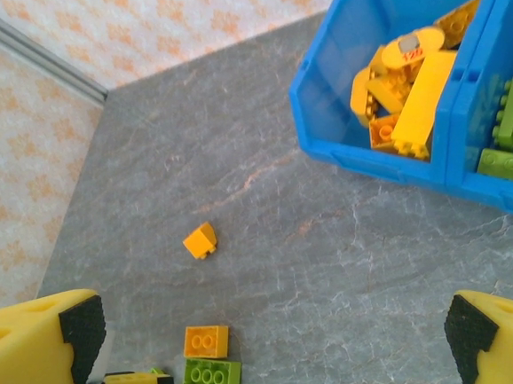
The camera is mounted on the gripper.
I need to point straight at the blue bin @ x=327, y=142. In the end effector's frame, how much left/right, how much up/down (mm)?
Right by 56 mm, down by 56 mm

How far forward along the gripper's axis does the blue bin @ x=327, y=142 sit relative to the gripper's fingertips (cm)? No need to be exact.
27 cm

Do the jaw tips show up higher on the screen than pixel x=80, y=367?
Yes

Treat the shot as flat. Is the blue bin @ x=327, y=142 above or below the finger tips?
Above

